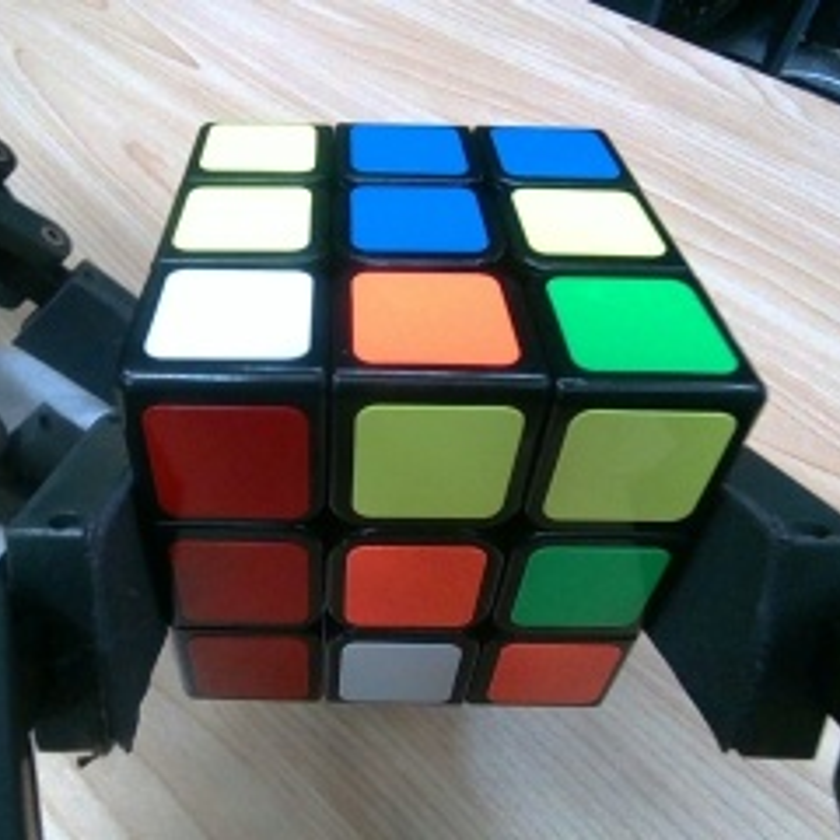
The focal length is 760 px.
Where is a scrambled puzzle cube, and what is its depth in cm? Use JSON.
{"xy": [421, 421], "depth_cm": 6.0}
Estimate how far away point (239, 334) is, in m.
0.061
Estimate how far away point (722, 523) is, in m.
0.068
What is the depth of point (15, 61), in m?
0.306
